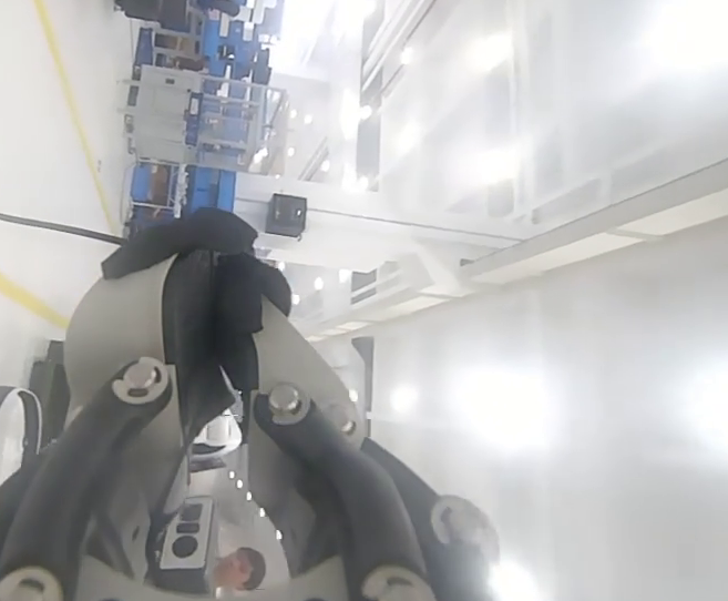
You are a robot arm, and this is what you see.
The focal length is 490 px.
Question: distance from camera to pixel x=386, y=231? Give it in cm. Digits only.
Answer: 818.0

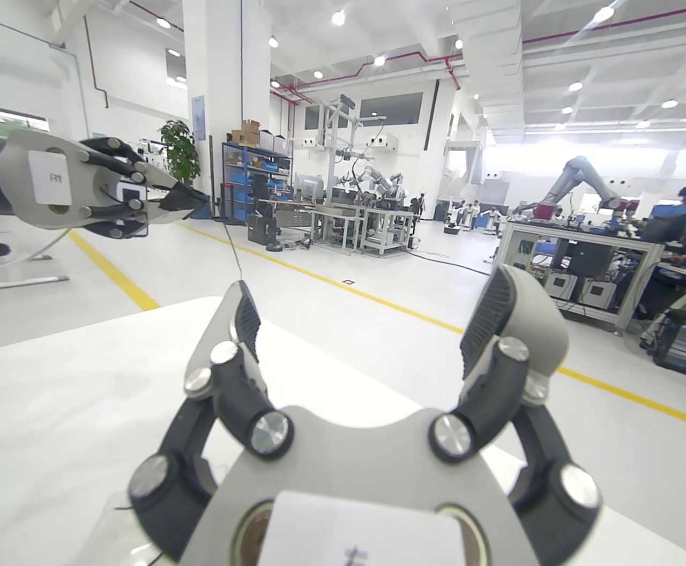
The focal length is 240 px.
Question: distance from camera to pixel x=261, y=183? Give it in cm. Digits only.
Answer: 469.8

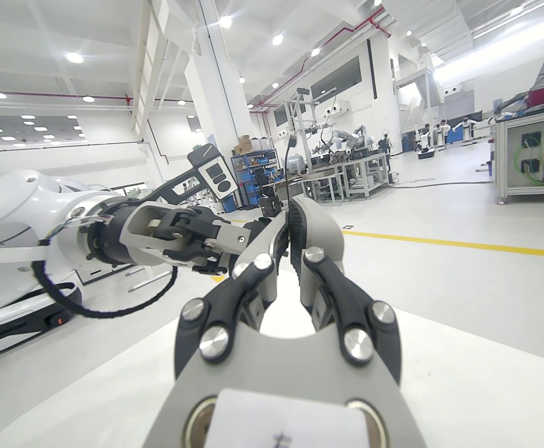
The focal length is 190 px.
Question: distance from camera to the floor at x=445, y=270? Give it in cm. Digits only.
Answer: 145.6

